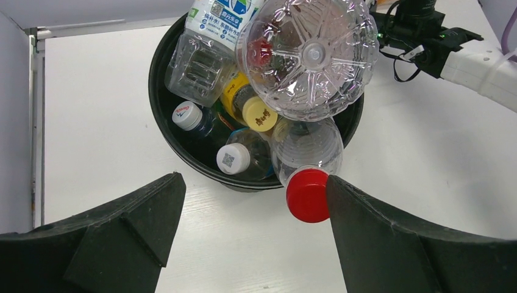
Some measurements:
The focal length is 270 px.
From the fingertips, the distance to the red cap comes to 1.4 inches.
